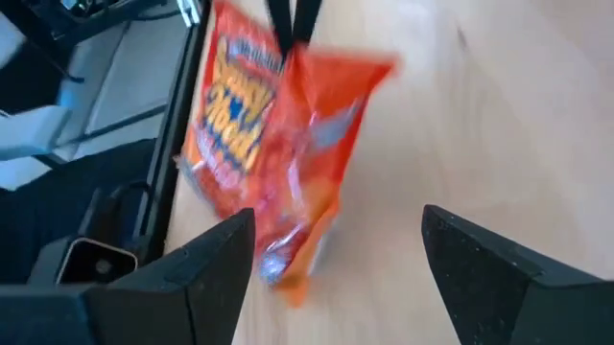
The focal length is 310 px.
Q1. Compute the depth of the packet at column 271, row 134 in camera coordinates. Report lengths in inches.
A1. 5.5 inches

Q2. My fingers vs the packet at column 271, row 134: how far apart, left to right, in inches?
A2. 1.0 inches to the left

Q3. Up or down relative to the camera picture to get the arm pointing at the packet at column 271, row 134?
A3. up

